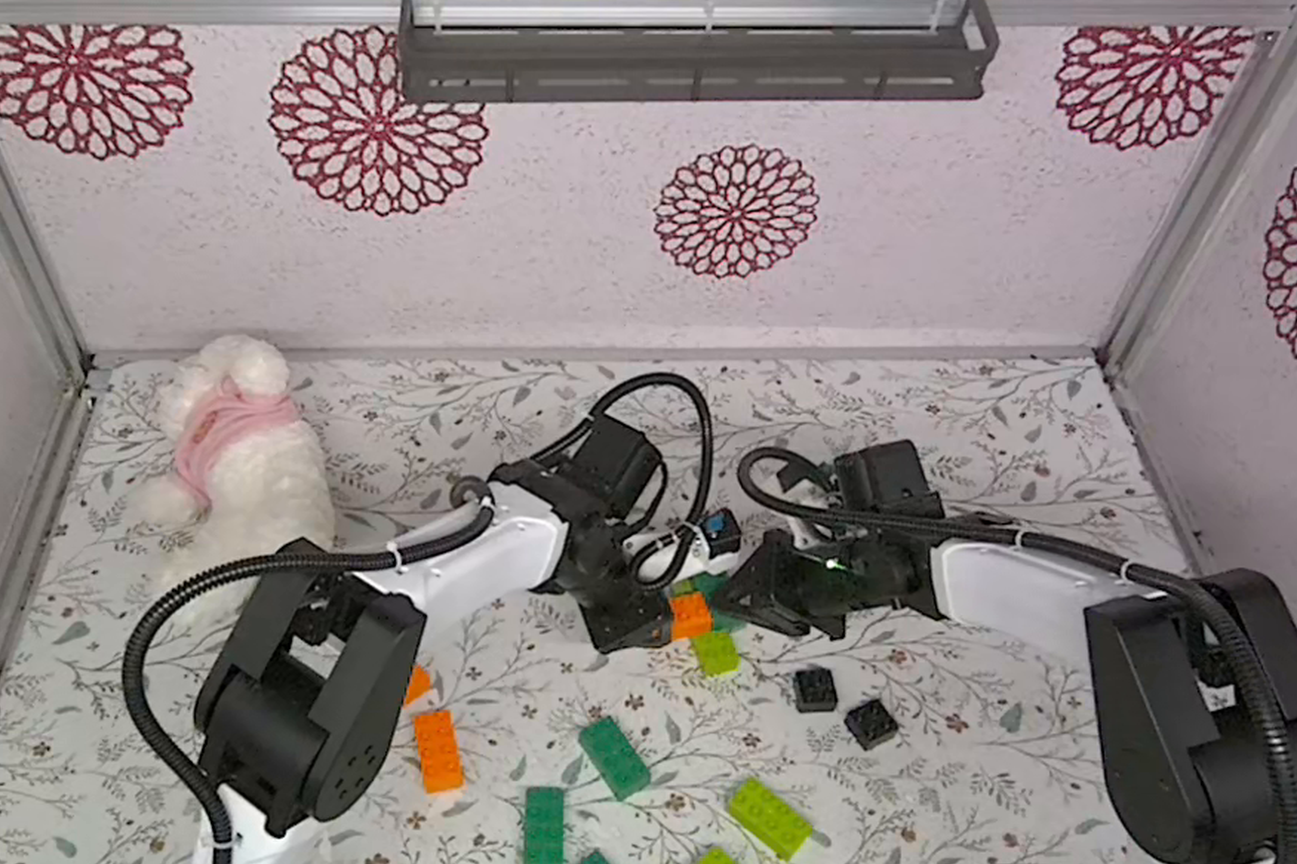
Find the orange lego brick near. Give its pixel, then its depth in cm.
(443, 771), 91.6 cm
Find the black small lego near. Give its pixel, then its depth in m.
(872, 725), 0.941 m
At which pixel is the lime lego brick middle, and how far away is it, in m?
(761, 812), 0.893 m
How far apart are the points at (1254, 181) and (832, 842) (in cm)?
75.0
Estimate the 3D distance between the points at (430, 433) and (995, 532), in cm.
61.7
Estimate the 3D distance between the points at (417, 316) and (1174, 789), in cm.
90.9
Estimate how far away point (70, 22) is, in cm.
97.7
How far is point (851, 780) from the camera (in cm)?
92.9
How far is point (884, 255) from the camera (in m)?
1.187
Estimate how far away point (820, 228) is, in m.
1.164
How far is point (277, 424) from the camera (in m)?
1.046
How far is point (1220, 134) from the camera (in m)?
1.052
